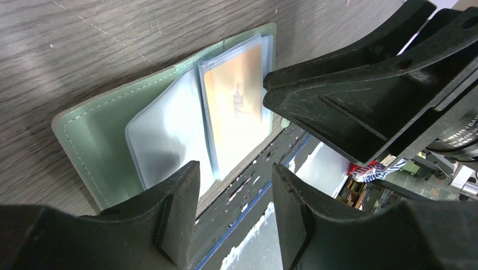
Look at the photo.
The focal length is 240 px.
Do we move right or left to line up with the card holder @ column 88, row 126? Return JSON. Answer: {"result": "left"}
Under 0.03 m from my fingertips to the gold card @ column 233, row 80? Return JSON. Answer: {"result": false}
the depth at the card holder @ column 88, row 126, in m? Return JSON. Answer: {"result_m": 0.103}
